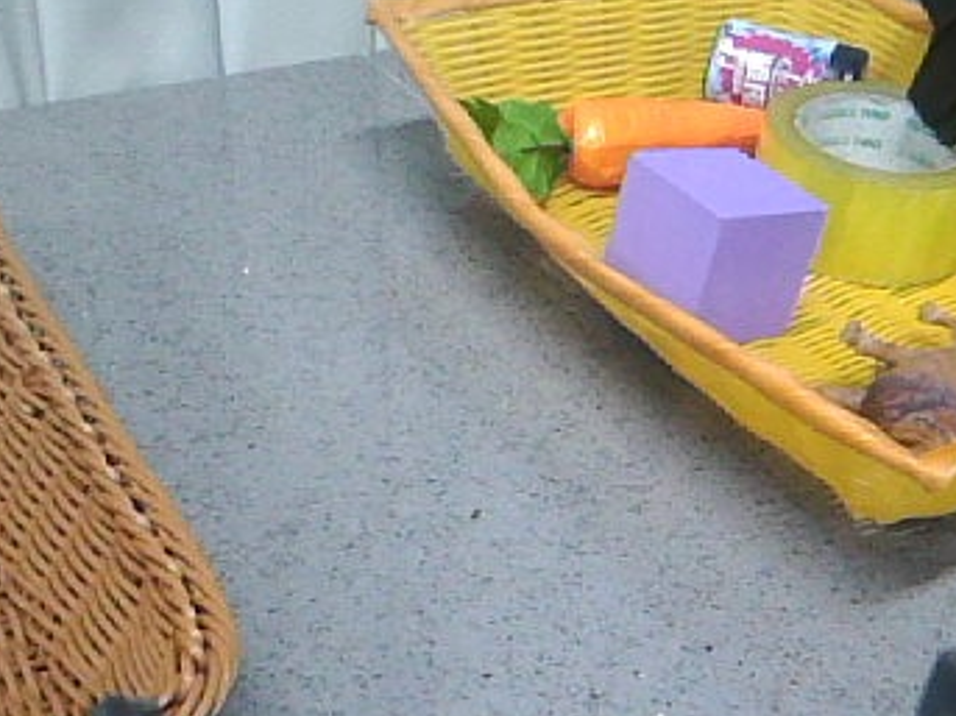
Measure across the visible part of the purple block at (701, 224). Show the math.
Actual size ≈ 8.2 cm
Endpoints: (626, 181), (800, 281)
Size in the image = sqrt((800 - 626)^2 + (281 - 181)^2) = 201 px
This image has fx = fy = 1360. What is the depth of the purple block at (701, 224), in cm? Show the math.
Depth = focal length * actual size / size in the image = 1360 * 8.2 / 201 = 55.5 cm
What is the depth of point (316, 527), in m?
0.47
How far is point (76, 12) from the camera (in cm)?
69.5
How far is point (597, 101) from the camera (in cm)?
64.7
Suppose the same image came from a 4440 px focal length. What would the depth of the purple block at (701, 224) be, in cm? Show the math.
Depth = focal length * actual size / size in the image = 4440 * 8.2 / 201 = 181.1 cm
